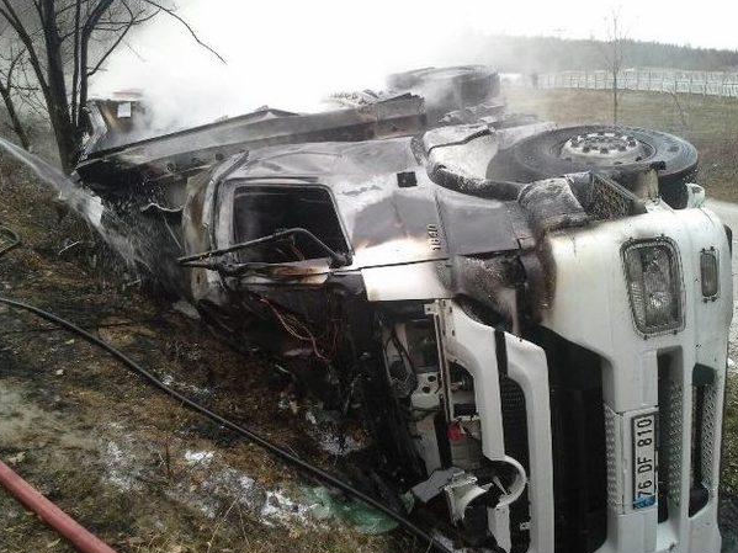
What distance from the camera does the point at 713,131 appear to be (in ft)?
53.5

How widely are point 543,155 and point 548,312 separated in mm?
1075

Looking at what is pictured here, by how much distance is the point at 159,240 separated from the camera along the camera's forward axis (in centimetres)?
430

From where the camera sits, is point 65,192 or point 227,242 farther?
point 65,192

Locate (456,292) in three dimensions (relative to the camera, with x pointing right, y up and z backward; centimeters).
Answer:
(37, -7, -284)

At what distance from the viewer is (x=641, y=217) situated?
2677 mm

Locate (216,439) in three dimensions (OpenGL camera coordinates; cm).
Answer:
(-76, -81, -333)

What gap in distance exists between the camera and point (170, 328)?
4.48 m

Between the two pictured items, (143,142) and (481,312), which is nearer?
(481,312)

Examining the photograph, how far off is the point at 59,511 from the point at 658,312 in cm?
239

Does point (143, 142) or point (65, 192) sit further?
point (65, 192)

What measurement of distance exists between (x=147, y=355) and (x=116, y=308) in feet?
2.37

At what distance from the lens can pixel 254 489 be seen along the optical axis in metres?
3.02

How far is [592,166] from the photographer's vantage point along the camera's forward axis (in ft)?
10.7

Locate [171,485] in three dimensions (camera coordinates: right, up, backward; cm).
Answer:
(-85, -90, -289)

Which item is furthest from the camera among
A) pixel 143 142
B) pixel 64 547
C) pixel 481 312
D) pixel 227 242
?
pixel 143 142

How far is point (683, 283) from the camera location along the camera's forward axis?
265cm

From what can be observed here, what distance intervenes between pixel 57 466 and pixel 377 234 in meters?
1.68

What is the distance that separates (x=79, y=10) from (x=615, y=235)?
5.10 m

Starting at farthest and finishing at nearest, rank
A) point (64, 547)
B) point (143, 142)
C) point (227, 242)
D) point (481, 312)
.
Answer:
point (143, 142), point (227, 242), point (481, 312), point (64, 547)

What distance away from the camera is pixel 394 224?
9.89 feet

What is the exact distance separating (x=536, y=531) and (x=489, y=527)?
199 mm

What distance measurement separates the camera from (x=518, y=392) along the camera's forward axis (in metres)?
2.79
